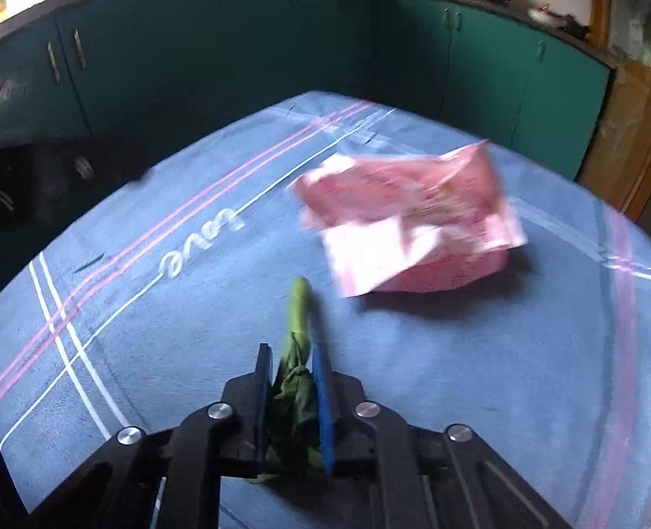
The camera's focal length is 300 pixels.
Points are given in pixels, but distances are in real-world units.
Report the point-to-point distance between point (351, 164) and point (252, 354). 110 mm.
I need to know: is point (200, 205) over 130 mm from the camera? (yes/no) Yes.
In this picture, how far from the camera is point (252, 354)? 141 mm.
How far is point (84, 329) from where the picture was taken? 141 mm.
How far from the camera would you say point (502, 204) is? 188 mm.
